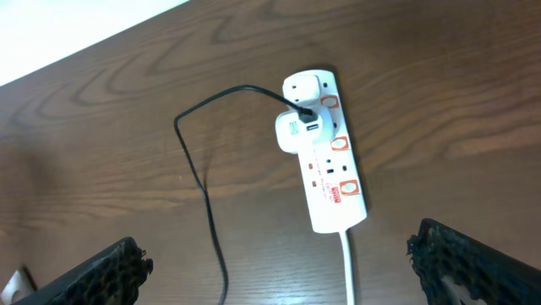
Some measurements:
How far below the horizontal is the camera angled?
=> around 69 deg
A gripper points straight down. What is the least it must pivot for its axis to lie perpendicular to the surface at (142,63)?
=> around 0 deg
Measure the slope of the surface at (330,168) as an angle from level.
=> around 4 deg
